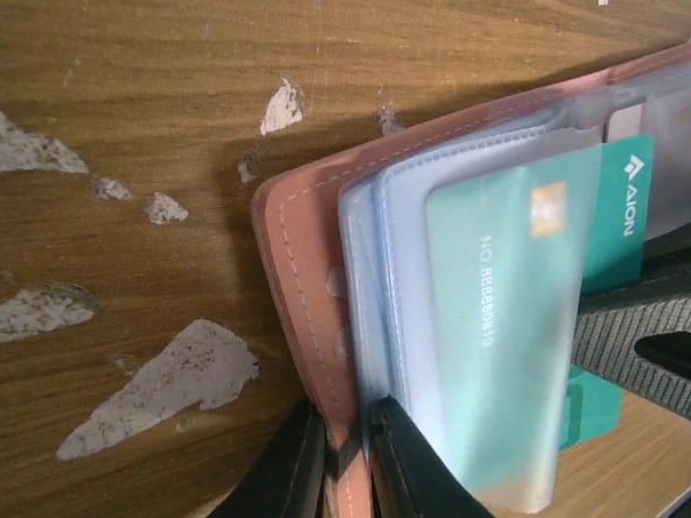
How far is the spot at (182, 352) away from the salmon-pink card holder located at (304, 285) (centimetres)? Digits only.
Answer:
2.4
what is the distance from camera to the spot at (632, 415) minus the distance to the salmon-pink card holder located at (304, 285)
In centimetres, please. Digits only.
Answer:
11.2
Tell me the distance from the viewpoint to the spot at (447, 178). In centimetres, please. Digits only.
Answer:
8.2
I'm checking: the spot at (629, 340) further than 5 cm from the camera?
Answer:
yes
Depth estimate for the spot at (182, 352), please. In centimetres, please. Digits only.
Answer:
7.7
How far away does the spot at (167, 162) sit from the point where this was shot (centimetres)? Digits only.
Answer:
6.8
